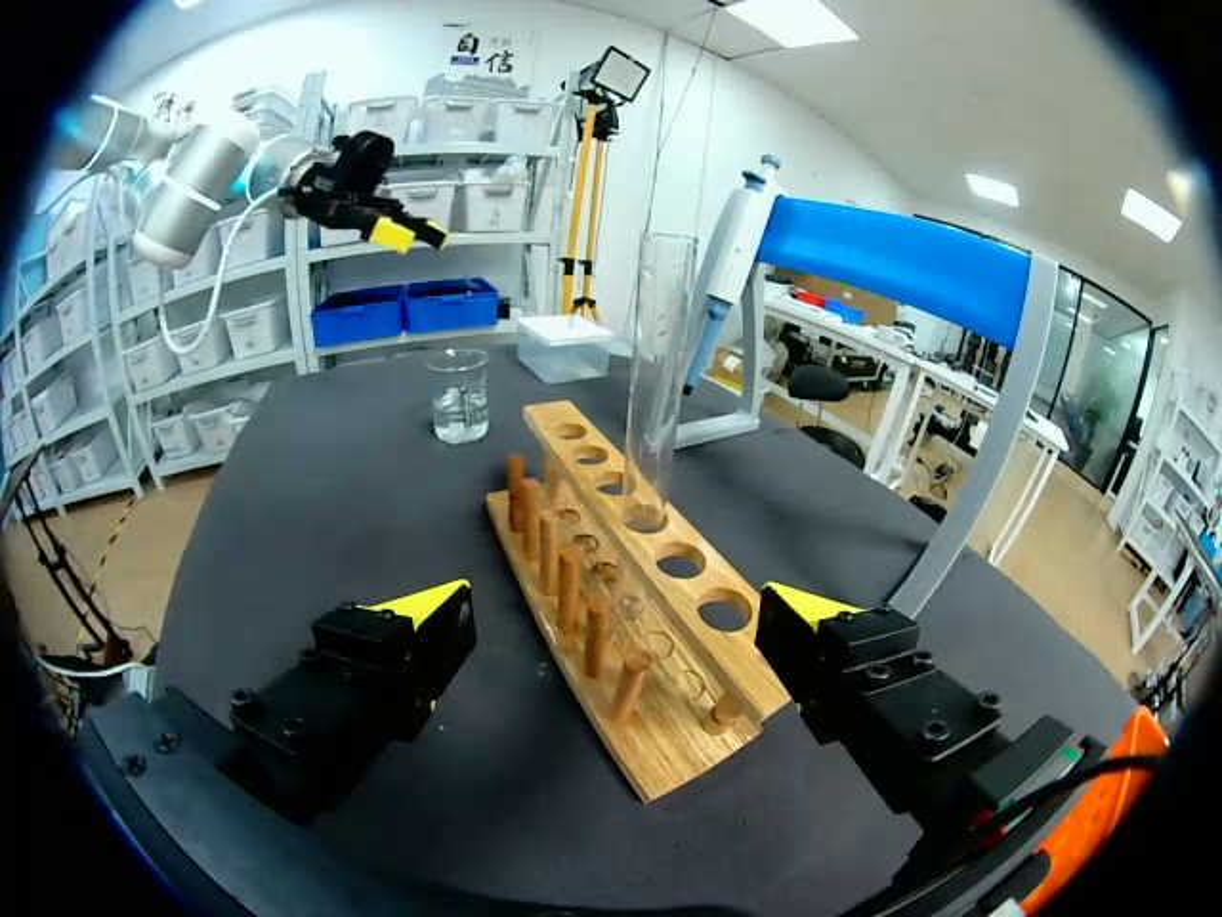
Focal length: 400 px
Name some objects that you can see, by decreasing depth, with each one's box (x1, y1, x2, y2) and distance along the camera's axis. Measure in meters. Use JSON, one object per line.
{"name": "blue plastic bin", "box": [405, 277, 498, 332], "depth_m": 1.516}
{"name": "white storage bin", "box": [454, 181, 529, 233], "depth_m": 1.428}
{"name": "black stool", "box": [789, 365, 865, 468], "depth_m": 1.426}
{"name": "blue plastic bin", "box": [311, 285, 407, 348], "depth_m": 1.370}
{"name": "white storage bin", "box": [491, 99, 561, 151], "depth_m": 1.314}
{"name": "white storage bin", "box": [517, 315, 613, 384], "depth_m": 0.525}
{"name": "glass beaker", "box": [426, 348, 489, 445], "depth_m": 0.356}
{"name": "wooden test tube rack", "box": [487, 401, 787, 802], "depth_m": 0.173}

